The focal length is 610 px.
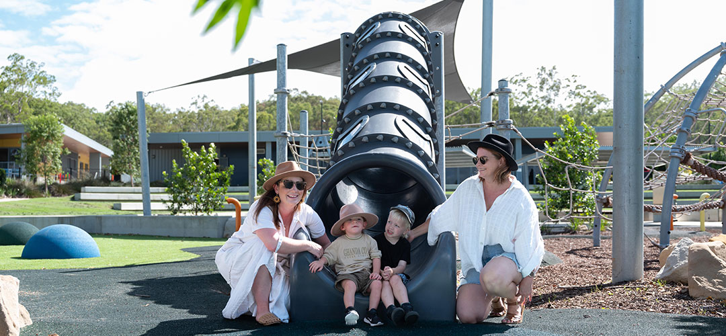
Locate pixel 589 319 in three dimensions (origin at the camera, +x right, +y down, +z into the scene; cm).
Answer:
(166, 111, 444)

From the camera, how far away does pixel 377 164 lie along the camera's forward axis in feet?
16.3

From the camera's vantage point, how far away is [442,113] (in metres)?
7.43

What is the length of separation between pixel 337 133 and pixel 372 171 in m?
0.58

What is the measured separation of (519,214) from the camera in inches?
167

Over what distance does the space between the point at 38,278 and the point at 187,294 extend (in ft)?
6.63

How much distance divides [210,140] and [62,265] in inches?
1177

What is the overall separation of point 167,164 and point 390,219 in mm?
37930

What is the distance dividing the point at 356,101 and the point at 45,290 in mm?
3599

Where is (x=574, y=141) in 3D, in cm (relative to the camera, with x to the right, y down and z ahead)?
(535, -67, 1533)

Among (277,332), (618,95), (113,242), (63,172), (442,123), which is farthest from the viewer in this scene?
(63,172)

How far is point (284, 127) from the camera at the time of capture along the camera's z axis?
9648 mm

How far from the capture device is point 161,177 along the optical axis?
40.8 metres

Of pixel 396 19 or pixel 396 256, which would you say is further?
pixel 396 19

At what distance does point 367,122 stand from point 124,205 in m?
21.1

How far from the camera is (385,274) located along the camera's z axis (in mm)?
4348

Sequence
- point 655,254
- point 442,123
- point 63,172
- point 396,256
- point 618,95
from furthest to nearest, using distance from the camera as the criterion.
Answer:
point 63,172 > point 655,254 > point 442,123 > point 618,95 > point 396,256

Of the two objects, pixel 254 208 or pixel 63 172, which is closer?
pixel 254 208

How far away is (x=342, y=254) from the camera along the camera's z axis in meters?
4.54

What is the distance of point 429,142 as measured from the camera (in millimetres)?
5992

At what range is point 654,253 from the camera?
898cm

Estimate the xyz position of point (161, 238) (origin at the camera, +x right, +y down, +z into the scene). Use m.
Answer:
(-4.91, 1.73, 14.79)
